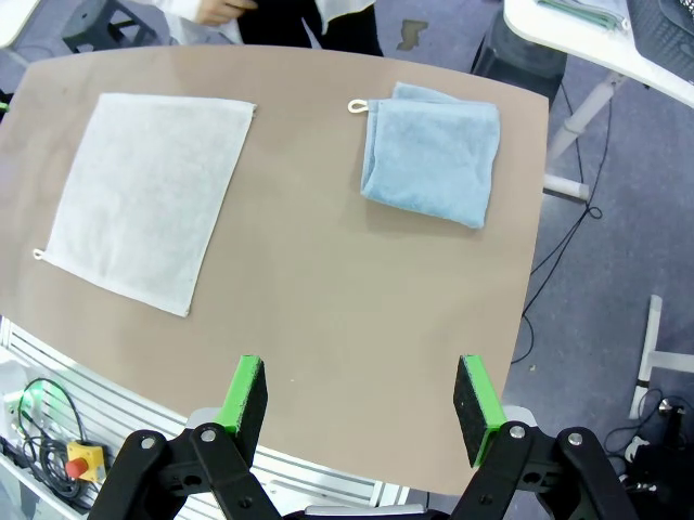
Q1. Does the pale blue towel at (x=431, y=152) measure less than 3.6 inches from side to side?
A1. no

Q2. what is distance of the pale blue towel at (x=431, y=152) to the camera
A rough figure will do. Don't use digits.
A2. twenty inches

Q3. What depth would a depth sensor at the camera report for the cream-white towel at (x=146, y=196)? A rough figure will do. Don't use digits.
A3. twenty-two inches

